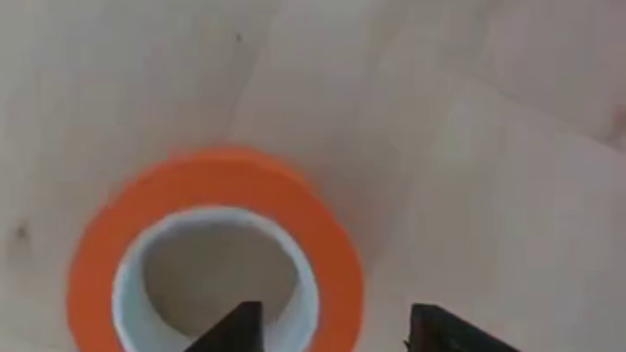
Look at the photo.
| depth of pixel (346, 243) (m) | 0.119 |
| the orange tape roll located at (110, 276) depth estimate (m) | 0.115 |
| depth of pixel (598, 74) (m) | 0.143 |
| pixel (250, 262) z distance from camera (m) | 0.140 |
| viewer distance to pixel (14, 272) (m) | 0.134 |
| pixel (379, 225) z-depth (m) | 0.142 |
